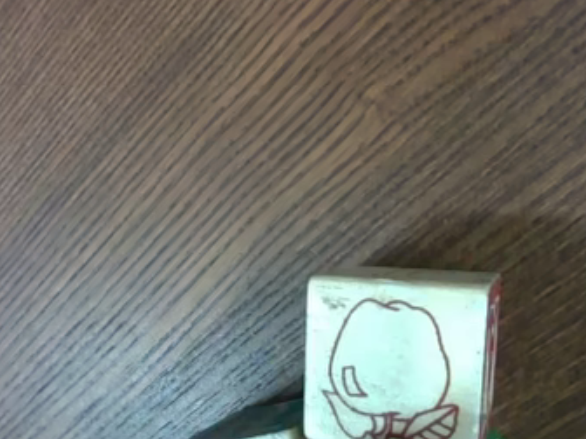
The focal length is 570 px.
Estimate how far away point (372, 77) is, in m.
0.119
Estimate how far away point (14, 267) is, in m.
0.156
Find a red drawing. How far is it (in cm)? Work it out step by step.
Location: (389, 364)
Edges: (329, 360), (449, 385)
Size in the image = √((449 − 329)² + (385 − 360)²) = 123 px
Physical size ≈ 2.0 cm
Distance = focal length × physical size ÷ size in the image = 570 × 2.0 ÷ 123 = 9.3 cm
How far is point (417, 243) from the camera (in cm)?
11.9
